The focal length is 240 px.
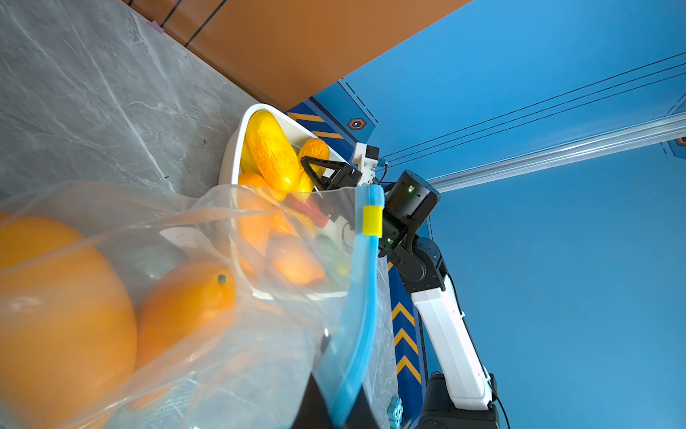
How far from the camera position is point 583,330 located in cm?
62.5

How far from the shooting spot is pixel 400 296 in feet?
2.961

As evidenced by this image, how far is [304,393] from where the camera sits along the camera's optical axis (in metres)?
0.067

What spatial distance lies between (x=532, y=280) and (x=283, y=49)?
856 mm

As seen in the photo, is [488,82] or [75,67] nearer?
[75,67]

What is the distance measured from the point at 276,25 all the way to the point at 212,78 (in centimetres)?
13.2

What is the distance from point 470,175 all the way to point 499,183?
93 mm

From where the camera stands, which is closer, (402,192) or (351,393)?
(351,393)

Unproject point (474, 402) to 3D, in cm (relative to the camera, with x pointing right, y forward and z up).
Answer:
(20.3, 35.0, -26.2)

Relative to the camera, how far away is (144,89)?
0.309 metres

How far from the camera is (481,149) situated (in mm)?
714

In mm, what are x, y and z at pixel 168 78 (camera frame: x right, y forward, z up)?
(-235, 336, 174)

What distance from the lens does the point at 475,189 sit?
2.769 ft

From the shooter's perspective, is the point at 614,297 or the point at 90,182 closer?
the point at 90,182

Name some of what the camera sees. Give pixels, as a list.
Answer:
- white label (184, 237)

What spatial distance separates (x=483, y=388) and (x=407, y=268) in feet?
0.648

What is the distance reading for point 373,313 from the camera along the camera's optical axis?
0.307 ft

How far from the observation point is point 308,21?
359mm
